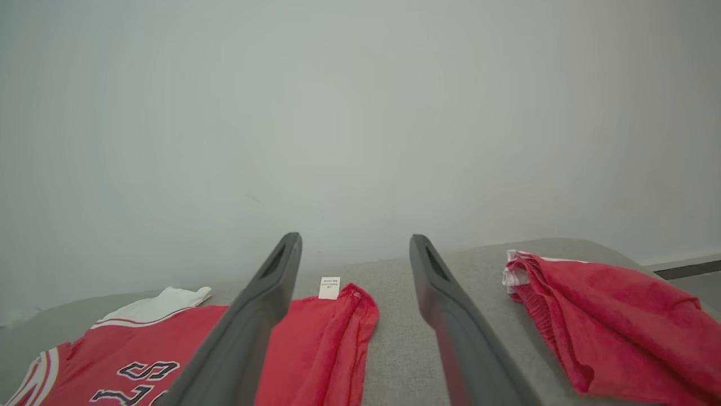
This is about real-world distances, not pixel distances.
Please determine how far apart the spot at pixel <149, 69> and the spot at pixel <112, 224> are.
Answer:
I'd say 44 centimetres.
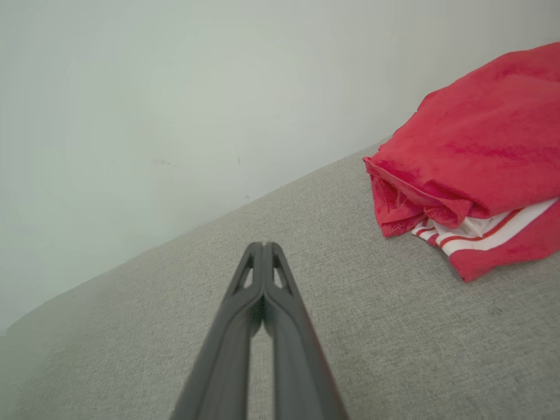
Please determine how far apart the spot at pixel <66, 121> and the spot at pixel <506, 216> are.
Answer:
I'd say 80 centimetres.
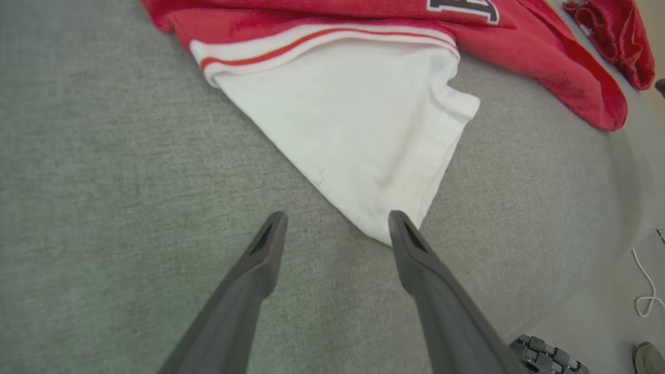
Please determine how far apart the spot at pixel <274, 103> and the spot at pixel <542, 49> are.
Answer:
I'd say 22 centimetres.
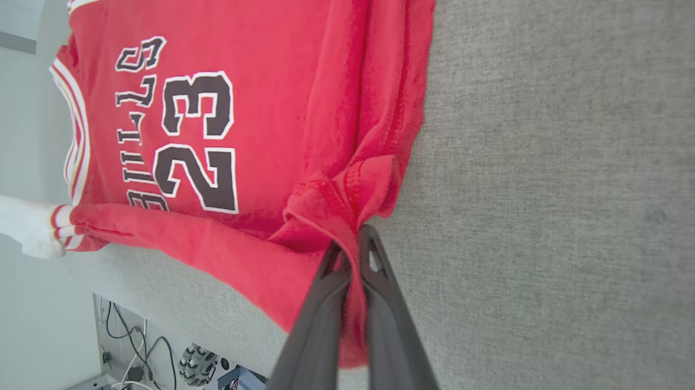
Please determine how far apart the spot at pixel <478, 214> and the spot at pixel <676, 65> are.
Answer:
I'd say 9 centimetres.
